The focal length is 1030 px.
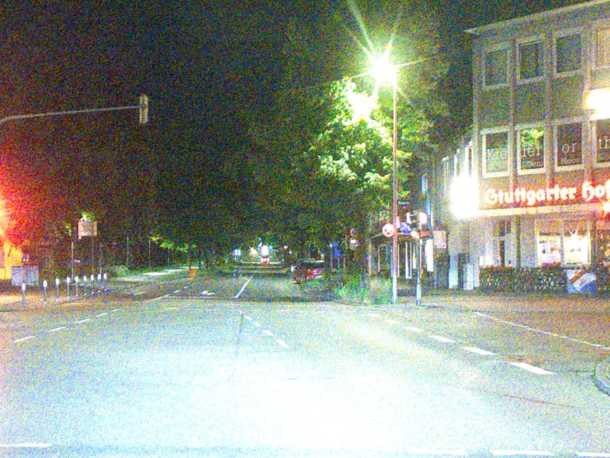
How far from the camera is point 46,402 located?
1063 cm

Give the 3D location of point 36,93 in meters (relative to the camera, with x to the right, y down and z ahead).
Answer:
(-15.15, -7.32, 57.37)

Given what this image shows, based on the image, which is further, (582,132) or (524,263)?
(524,263)

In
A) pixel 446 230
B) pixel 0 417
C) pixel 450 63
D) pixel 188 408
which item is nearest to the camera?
pixel 0 417

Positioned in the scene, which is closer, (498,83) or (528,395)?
(528,395)

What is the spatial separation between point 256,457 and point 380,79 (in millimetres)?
33724

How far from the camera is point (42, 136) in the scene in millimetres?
56456

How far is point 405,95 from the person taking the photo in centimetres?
4003

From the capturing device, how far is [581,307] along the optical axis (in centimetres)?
3125

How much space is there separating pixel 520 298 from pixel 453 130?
15312mm

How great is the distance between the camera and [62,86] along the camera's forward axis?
198ft

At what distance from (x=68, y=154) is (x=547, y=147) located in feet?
93.5

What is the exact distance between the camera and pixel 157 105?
3331 centimetres

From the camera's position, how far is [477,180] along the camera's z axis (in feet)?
135

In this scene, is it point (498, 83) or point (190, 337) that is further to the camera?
point (498, 83)

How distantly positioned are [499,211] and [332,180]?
6547 millimetres

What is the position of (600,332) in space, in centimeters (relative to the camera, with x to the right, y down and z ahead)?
(644, 215, 2277)

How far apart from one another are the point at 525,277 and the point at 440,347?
71.2 feet

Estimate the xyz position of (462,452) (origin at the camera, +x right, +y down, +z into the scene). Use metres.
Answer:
(1.28, 1.74, 8.42)

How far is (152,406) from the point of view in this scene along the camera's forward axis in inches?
418

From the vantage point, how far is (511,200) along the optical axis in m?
39.9

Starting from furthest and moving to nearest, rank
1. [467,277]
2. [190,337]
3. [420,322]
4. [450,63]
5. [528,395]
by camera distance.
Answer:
[467,277]
[450,63]
[420,322]
[190,337]
[528,395]

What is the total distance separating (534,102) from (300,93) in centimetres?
904
